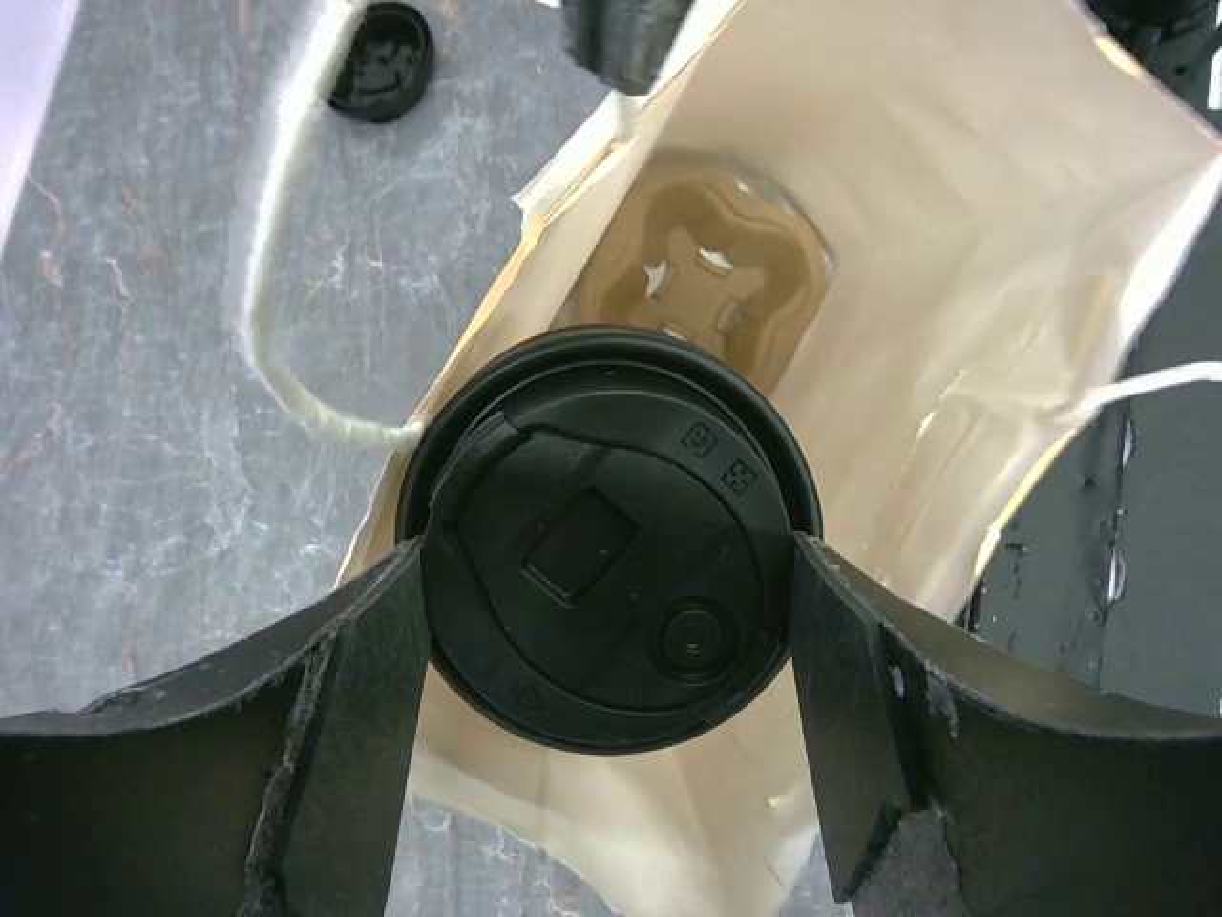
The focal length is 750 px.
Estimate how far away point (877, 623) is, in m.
0.10
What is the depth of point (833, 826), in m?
0.11
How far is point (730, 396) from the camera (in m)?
0.15
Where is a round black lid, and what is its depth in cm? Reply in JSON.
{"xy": [608, 491], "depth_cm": 13.9}
